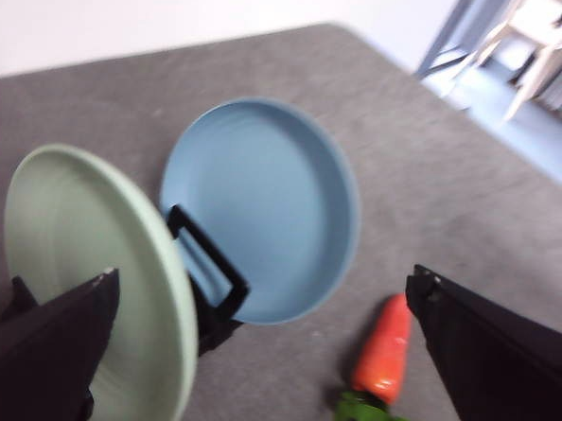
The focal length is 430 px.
<question>Suppose another picture is butted against this photo's right edge. Is the carrot nearer that shared border than the opposite edge?</question>
<answer>yes</answer>
<question>Of right or left, which half of the picture lacks the carrot?</question>
<answer>left</answer>
